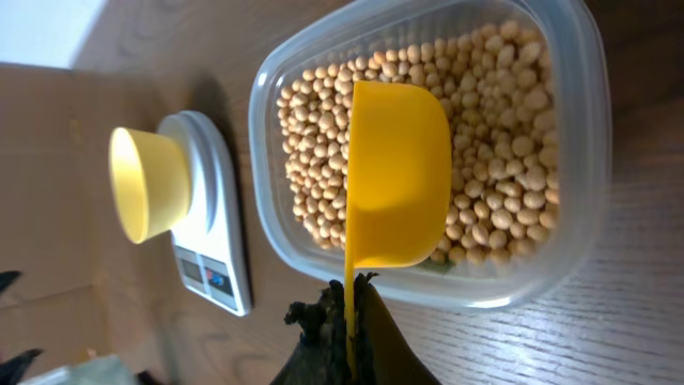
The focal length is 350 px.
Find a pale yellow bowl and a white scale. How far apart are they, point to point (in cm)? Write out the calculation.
Pale yellow bowl: pixel (148, 160), depth ≈ 31.6 cm
White scale: pixel (207, 236), depth ≈ 37.0 cm
Difference across the image ≈ 8.4 cm
Depth difference = 37.0 − 31.6 = 5.4 cm
Total distance = √(difference across the image² + depth difference²) = √(8.4² + 5.4²) = 10.0 cm
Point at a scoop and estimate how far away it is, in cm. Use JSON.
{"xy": [383, 241], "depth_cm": 10.7}
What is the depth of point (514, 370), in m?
0.18
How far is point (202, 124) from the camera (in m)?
0.35
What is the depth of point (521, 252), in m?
0.12
